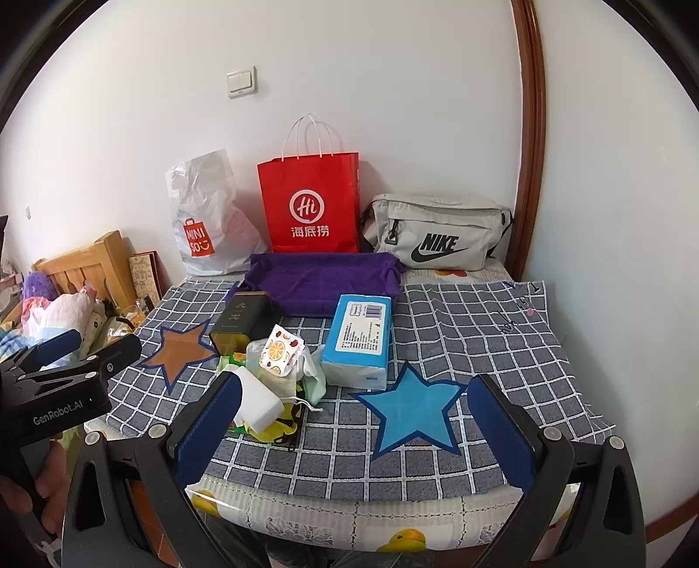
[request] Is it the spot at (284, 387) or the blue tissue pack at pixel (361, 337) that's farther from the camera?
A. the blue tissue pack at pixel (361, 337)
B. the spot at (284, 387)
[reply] A. the blue tissue pack at pixel (361, 337)
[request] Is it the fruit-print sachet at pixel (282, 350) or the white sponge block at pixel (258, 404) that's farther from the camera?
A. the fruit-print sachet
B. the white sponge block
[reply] A. the fruit-print sachet
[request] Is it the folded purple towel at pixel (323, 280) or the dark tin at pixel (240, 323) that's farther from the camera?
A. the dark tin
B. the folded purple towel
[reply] B. the folded purple towel
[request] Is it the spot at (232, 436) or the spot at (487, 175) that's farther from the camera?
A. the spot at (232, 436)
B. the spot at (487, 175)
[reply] B. the spot at (487, 175)
